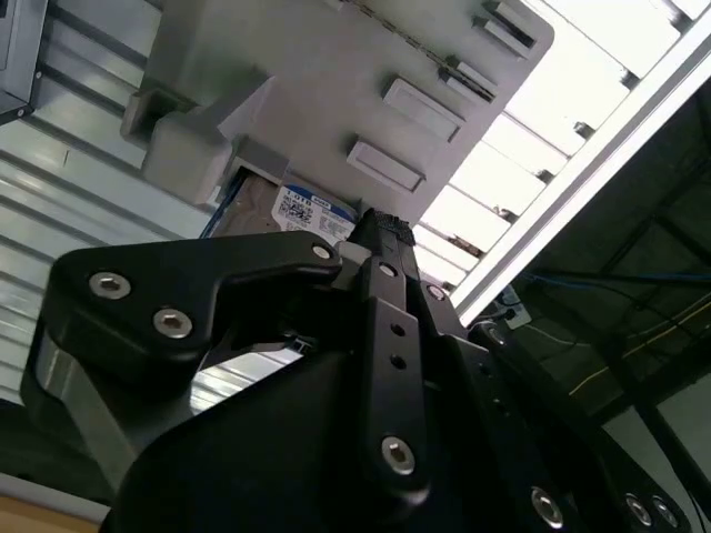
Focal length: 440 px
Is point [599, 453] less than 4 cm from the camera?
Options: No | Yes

No

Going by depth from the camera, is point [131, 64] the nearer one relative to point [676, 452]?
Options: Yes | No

Yes

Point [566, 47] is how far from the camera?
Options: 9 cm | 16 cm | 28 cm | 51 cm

28 cm

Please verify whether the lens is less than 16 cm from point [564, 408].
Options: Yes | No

Yes

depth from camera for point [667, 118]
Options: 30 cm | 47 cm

30 cm

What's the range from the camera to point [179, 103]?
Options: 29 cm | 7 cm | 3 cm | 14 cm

29 cm

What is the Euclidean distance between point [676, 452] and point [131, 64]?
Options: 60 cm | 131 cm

131 cm

